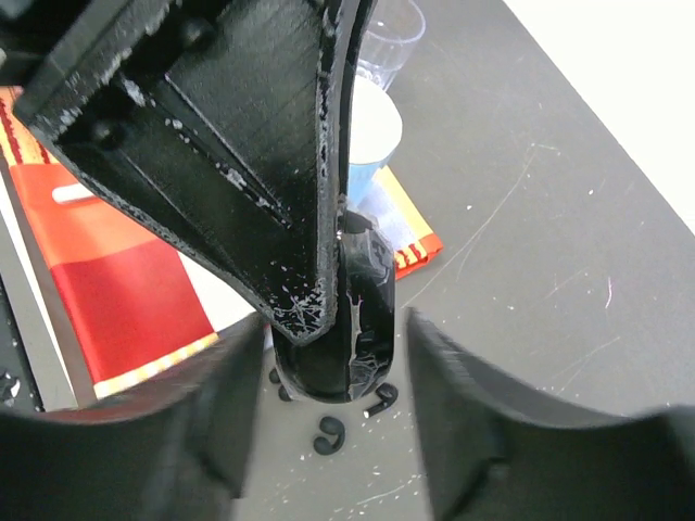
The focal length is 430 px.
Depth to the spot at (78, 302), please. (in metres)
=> 0.294 metres.
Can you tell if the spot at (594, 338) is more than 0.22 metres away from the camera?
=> Yes.
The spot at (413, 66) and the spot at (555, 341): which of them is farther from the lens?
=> The spot at (413, 66).
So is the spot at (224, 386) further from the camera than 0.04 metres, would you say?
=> Yes.
